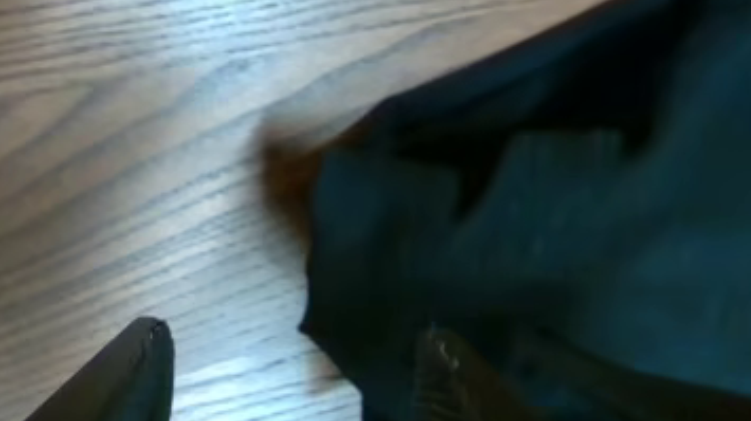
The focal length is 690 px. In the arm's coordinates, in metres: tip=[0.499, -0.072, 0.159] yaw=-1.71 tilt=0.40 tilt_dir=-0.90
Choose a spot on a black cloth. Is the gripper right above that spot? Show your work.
Black cloth: at (561, 195)
Where the gripper would land: (171, 129)
Gap right in the picture ≈ 0.156 m
Gap up in the picture ≈ -0.032 m
Picture right, in the arm's axes = (cos(yaw), sin(yaw)) = (cos(-1.71), sin(-1.71)) = (-0.139, -0.990)
Picture up, in the arm's axes = (-sin(yaw), cos(yaw)) = (0.990, -0.139)
Move = gap right * picture right + gap up * picture up = 0.156 * (-0.139, -0.990) + (-0.032) * (0.990, -0.139) = (-0.053, -0.150) m
New position = tip + move = (0.499, -0.072) + (-0.053, -0.150) = (0.446, -0.222) m
Distance to move = sqrt((-0.053)^2 + (-0.150)^2) = 0.159 m
Lined up (within 0.02 m)? 0.159 >= 0.02, so no
